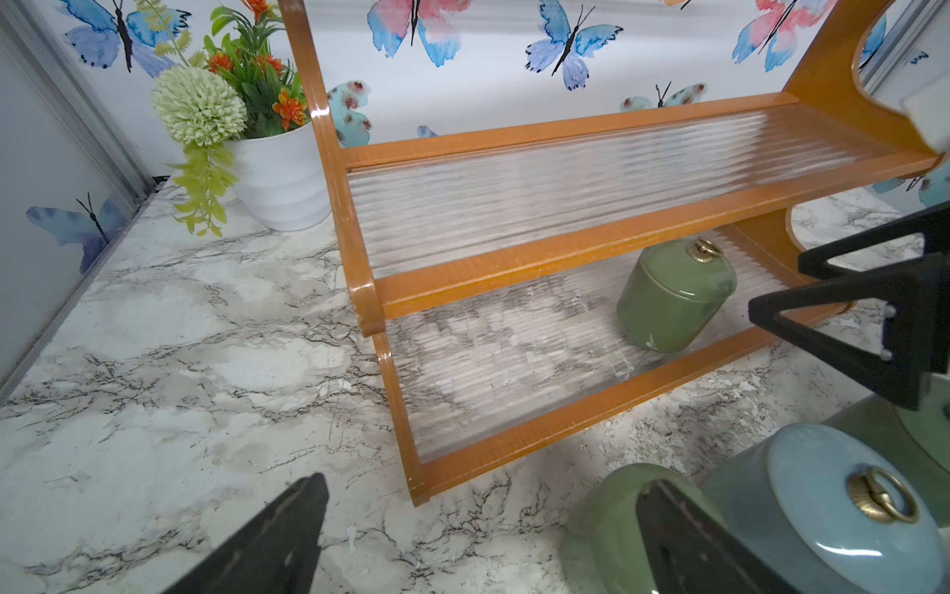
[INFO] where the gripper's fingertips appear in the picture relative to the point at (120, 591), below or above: above
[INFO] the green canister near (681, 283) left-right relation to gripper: right
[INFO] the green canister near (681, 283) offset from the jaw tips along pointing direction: 17.2 cm
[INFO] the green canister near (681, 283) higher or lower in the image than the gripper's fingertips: higher
